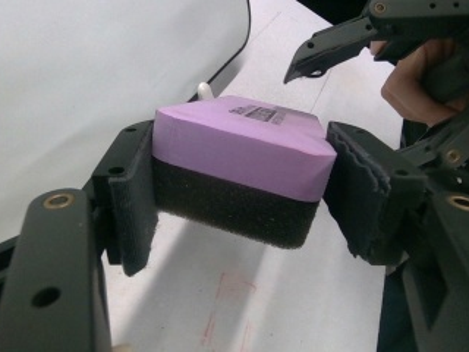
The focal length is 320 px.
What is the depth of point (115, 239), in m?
0.08
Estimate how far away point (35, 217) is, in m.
0.07
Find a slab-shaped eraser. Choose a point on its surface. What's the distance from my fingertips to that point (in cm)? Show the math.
Where the fingertips would meet: at (235, 162), depth ≈ 10.8 cm
Slab-shaped eraser: at (249, 143), depth ≈ 8.5 cm
Ahead = object depth - fingertip depth = 8.5 - 10.8 = -2.3 cm
Right of the fingertips ≈ 0.3 cm
Down from the fingertips ≈ -0.4 cm
Distance = √(ahead² + right² + down²) = √((-2.3)² + 0.3² + (-0.4)²) = 2.4 cm
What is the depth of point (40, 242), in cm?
6.3
